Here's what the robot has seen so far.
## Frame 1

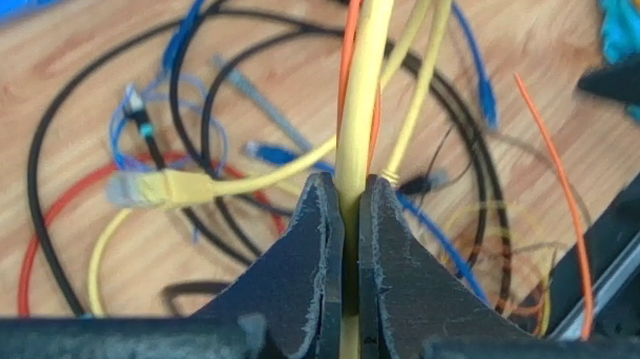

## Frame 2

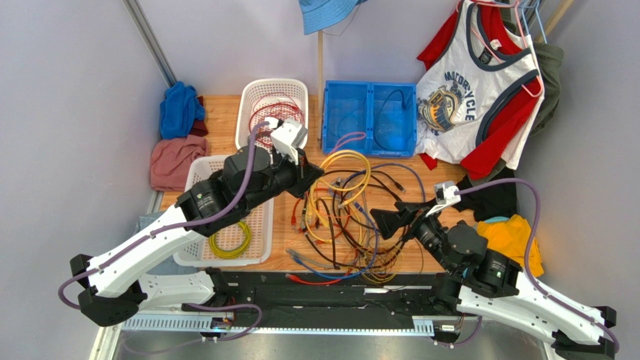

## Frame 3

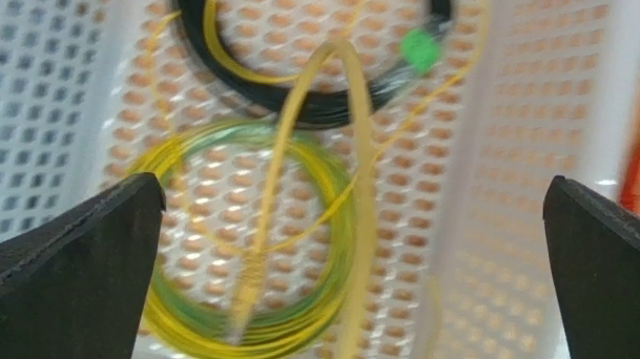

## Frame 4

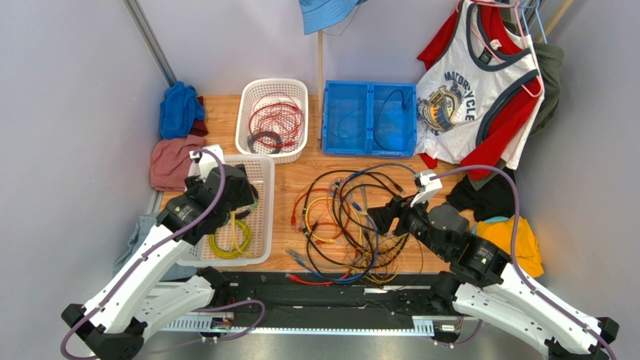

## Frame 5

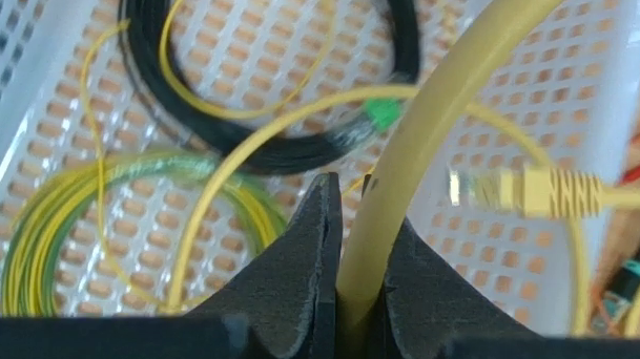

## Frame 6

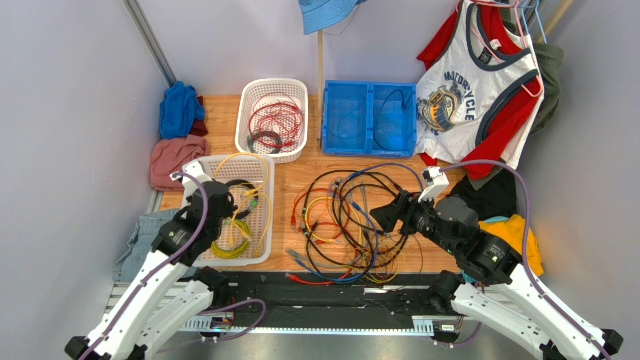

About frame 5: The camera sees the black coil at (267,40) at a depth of 332 mm.
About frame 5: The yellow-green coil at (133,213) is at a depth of 315 mm.
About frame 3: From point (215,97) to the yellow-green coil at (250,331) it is 120 mm.
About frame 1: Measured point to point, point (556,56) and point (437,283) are 573 mm apart.
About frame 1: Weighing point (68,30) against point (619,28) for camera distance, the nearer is point (68,30).
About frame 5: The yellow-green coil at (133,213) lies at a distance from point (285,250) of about 228 mm.
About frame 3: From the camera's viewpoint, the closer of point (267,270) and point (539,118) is point (539,118).
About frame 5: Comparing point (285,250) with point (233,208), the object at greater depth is point (233,208).
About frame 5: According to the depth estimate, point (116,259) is 313 mm from the camera.
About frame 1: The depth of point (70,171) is 485 mm.
